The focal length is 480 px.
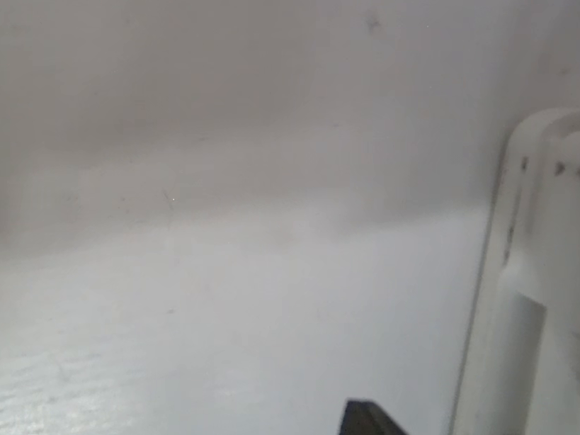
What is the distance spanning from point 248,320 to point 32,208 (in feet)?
0.213

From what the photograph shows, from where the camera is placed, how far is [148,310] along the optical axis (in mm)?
127

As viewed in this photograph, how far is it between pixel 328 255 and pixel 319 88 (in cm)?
4.2

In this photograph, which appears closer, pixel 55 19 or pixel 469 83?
pixel 55 19

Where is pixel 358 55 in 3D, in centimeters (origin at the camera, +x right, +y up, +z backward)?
(1.6, 3.8, -12.7)

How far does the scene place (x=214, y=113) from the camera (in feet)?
0.387

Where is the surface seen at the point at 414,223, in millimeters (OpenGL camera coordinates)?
(31, -1, -145)

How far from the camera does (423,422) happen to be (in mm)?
165

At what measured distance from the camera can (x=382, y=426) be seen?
0.096 metres

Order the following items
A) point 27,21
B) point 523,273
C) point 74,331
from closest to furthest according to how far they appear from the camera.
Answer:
point 27,21 → point 74,331 → point 523,273

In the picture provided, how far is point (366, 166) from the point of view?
5.36 inches

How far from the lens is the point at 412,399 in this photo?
0.162 meters

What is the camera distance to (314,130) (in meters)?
0.128

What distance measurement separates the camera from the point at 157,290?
0.126 meters

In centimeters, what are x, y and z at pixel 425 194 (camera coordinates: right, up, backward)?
(3.4, 0.7, -14.4)

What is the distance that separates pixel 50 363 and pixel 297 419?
0.238ft

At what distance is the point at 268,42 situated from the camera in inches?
4.65

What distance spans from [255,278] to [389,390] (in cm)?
5.3

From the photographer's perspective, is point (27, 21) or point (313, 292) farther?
point (313, 292)

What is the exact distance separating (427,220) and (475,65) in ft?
0.129

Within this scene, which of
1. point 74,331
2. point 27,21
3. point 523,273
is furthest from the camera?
point 523,273

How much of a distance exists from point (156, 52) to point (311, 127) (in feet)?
0.143
